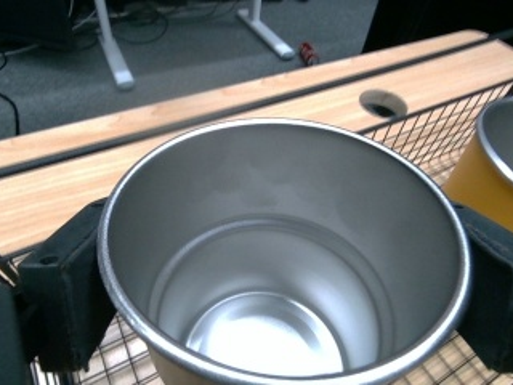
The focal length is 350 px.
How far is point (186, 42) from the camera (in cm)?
163.9
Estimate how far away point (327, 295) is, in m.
0.124
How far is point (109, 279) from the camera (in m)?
0.061
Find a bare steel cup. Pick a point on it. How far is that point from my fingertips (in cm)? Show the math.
Where the fingertips would meet: at (267, 215), depth ≈ 11.4 cm
Bare steel cup: at (281, 265), depth ≈ 12.9 cm
Forward = object depth - fingertip depth = 12.9 - 11.4 = 1.5 cm
Right of the fingertips ≈ 0.7 cm
Down from the fingertips ≈ 1.9 cm
Straight-line distance = sqrt(forward^2 + right^2 + down^2) = sqrt(1.5^2 + 0.7^2 + 1.9^2) = 2.5 cm
